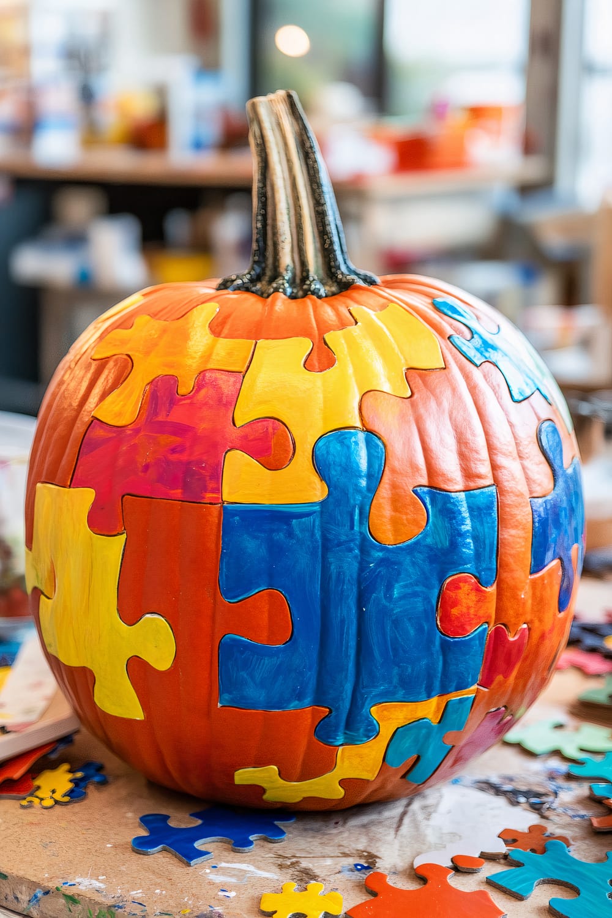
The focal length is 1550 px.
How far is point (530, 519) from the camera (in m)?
0.71
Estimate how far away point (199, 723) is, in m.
0.69
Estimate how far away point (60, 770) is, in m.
0.77
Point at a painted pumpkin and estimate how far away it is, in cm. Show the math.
Position in the image: (302, 517)
Edges: (286, 93), (313, 809)
Size in pixels = sqrt((313 - 286)^2 + (809 - 93)^2) = 717 px
Physical size ≈ 32.0 cm
Depth = focal length * physical size / size in pixels = 1550 * 32.0 / 717 = 69.2 cm
